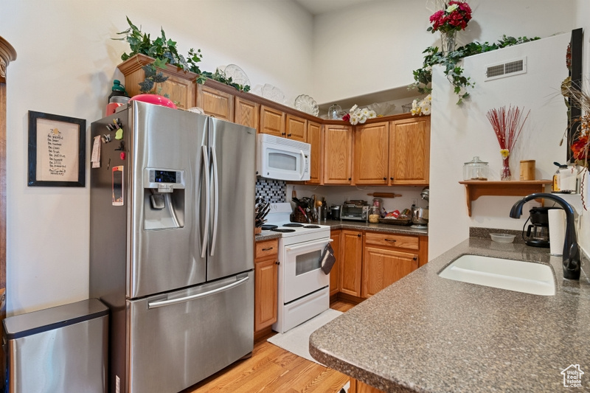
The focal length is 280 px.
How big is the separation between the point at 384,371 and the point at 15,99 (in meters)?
2.37

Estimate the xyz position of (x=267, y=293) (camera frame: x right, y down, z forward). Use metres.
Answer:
(-0.24, 0.84, 2.46)

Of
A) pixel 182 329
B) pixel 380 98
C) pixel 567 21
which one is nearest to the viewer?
pixel 182 329

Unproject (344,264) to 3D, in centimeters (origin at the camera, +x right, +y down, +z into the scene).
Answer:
(57, 79, 331)

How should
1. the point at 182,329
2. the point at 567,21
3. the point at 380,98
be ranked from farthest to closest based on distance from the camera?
the point at 380,98 → the point at 567,21 → the point at 182,329

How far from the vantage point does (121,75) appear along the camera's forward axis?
7.04 feet

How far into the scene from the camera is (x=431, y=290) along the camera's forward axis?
3.27 feet

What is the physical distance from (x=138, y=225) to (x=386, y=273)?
7.95 feet

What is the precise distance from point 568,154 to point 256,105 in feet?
8.03

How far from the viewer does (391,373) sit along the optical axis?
20.7 inches

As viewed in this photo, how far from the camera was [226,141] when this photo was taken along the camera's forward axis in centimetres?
201

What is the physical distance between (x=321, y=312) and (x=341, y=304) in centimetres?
42

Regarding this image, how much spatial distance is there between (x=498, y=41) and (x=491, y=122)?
79 centimetres

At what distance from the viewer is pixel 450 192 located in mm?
2570

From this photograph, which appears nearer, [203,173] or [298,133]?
[203,173]

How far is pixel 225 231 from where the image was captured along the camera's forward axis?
2004 millimetres

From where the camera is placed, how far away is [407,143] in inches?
125

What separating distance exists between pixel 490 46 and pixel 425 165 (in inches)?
46.2

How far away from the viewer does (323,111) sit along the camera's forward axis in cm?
429

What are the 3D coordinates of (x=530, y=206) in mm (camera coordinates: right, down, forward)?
(1870, 82, 2248)

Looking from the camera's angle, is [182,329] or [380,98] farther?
[380,98]

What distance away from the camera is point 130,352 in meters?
1.58

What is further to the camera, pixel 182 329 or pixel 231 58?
pixel 231 58
